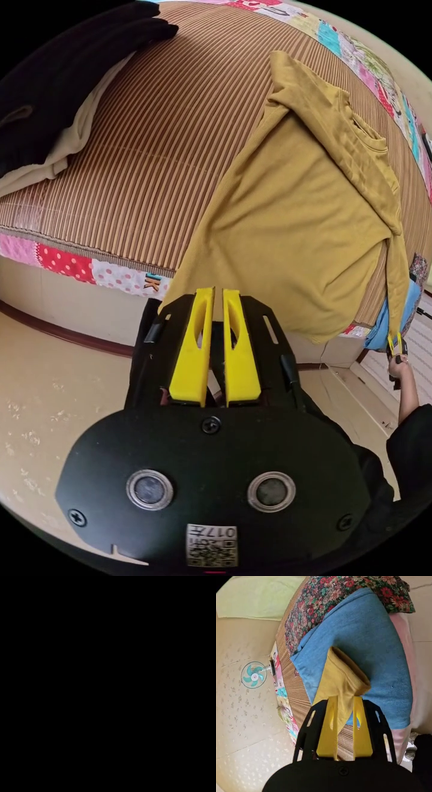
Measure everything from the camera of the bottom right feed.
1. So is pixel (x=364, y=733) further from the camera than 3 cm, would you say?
yes
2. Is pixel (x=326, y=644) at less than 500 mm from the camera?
yes
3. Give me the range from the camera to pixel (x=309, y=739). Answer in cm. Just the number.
6.5
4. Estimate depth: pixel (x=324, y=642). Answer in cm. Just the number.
21.2
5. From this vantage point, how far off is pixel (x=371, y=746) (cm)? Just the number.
5.1
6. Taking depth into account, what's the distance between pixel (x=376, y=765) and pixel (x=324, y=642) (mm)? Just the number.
232
